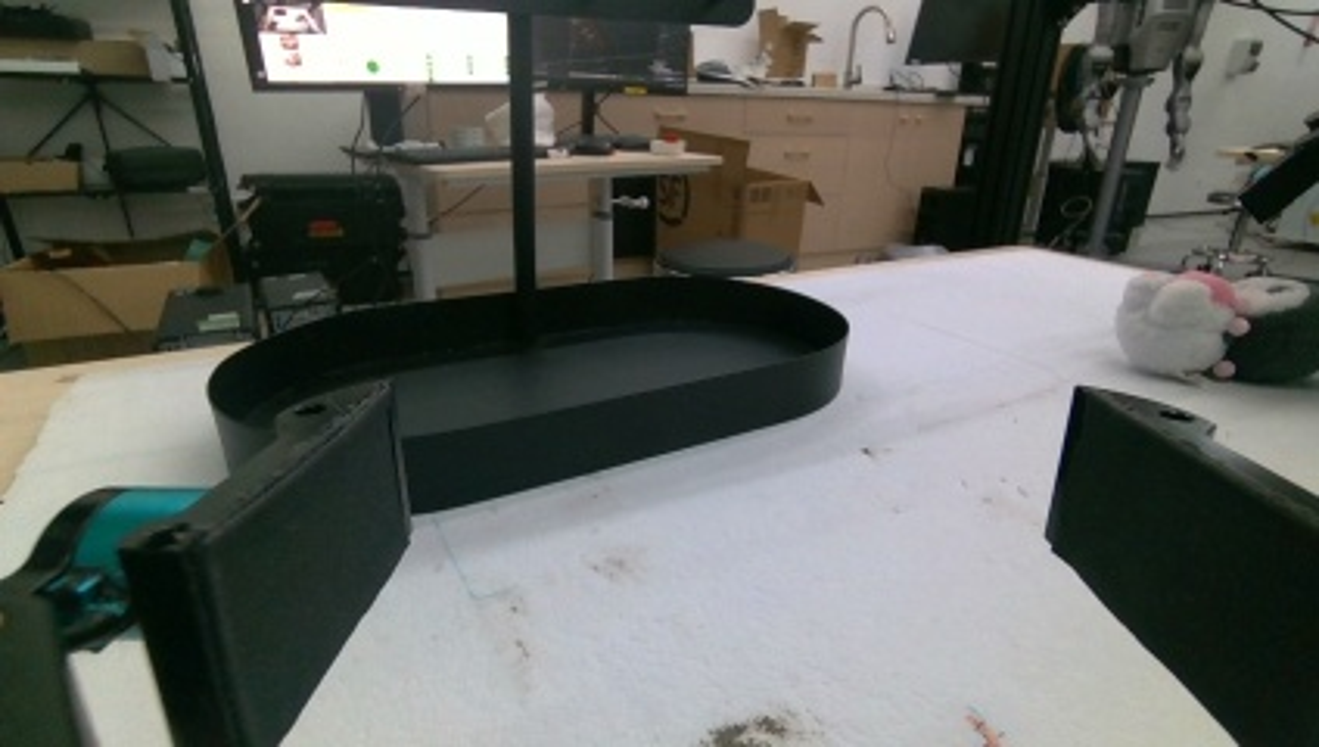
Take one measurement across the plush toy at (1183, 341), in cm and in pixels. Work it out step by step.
Real size ~ 5.6 cm
Edges: (1183, 275), (1183, 378)
Size in pixels = 378 - 275 = 103 px
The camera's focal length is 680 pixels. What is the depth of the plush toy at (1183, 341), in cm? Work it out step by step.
Depth = focal length * real size / size in pixels = 680 * 5.6 / 103 = 37.0 cm
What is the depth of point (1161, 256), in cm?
340.6
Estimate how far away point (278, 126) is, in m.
2.581
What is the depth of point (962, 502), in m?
0.248
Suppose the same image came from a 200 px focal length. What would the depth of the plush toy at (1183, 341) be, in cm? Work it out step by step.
Depth = focal length * real size / size in pixels = 200 * 5.6 / 103 = 10.9 cm
